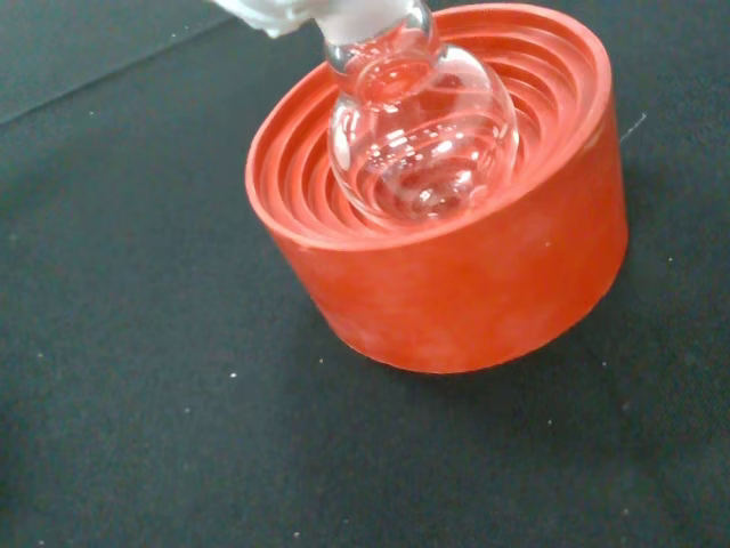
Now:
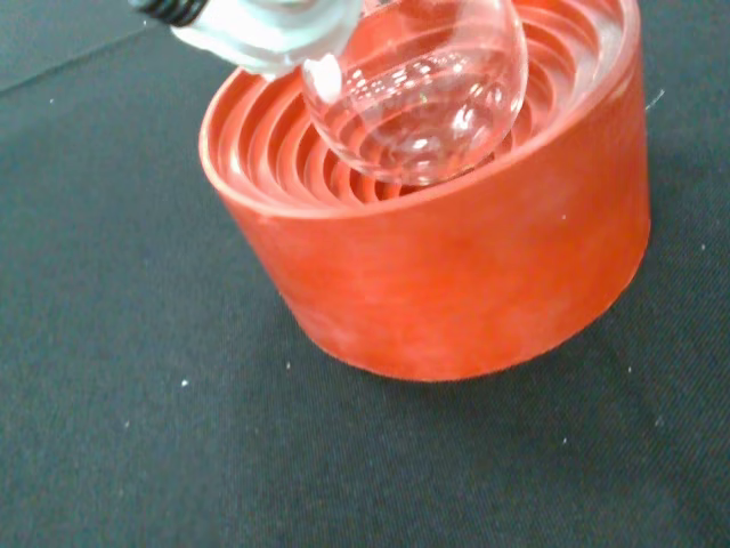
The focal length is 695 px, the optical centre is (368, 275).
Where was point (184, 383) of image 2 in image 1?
[233, 375]
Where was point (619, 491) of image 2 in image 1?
[592, 463]
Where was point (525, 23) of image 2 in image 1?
[518, 69]
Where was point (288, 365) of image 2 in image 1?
[320, 360]
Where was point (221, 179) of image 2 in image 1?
[265, 211]
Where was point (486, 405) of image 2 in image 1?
[487, 394]
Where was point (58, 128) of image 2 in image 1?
[102, 140]
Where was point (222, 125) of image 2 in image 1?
[263, 160]
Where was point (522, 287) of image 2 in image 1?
[515, 298]
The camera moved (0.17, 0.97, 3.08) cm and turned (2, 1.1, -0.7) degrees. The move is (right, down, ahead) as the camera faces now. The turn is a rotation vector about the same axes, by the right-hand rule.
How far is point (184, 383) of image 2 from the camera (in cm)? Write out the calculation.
Same point in image 1: (233, 375)
Lens distortion: small
Without the rotation = (233, 375) rotated by (-2, -1.1, 0.7) degrees = (217, 399)
Shift in x = 217 - 184 = 33 px
Pixels from centre = 217 - 368 = -151 px
Depth = (focal length × move right - pixels from centre × move ahead) / shift = (695 × 0.17 - (-151) × 3.08) / 33 = (118.15 - (-465.08)) / 33 = 583.23 / 33 = 17.7 cm
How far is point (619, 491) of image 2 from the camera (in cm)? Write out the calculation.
Same point in image 1: (592, 463)
Lens distortion: small
Without the rotation = (592, 463) rotated by (-2, -1.1, 0.7) degrees = (577, 491)
Shift in x = 577 - 619 = -42 px
Pixels from centre = 577 - 368 = 209 px
Depth = (focal length × move right - pixels from centre × move ahead) / shift = (695 × 0.17 - 209 × 3.08) / (-42) = (118.15 - 643.72) / (-42) = -525.57 / (-42) = 12.5 cm
